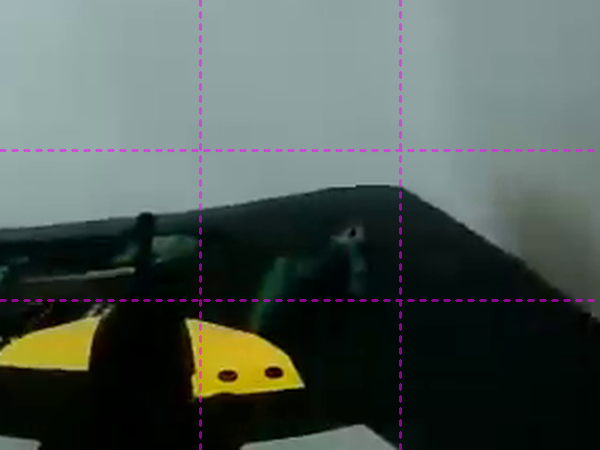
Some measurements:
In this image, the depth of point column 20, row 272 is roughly 11.2 inches.
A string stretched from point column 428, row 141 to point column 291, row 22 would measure 10.0 inches.
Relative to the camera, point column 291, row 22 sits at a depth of 21.7 inches.
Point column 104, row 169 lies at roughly 23.2 inches from the camera.
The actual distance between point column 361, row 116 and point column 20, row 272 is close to 18.2 inches.
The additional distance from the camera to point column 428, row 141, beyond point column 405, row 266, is 11.8 inches.
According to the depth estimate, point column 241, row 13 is 21.4 inches from the camera.
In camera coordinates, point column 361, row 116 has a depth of 23.4 inches.
